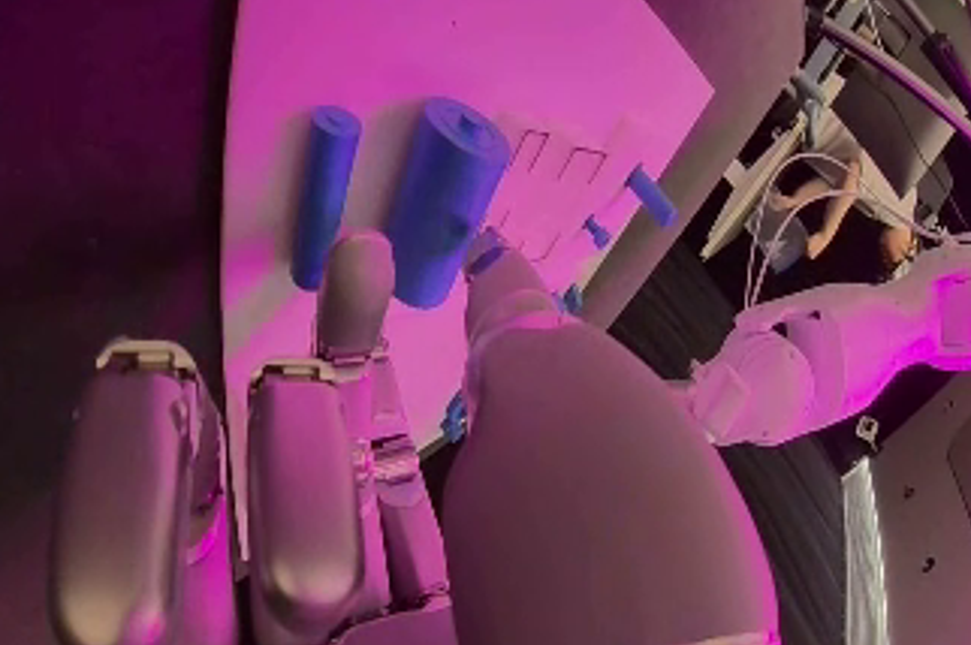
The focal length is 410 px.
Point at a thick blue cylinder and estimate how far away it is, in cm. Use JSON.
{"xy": [459, 158], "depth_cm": 11.6}
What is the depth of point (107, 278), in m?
0.091
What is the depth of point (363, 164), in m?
0.130
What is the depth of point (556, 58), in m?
0.153
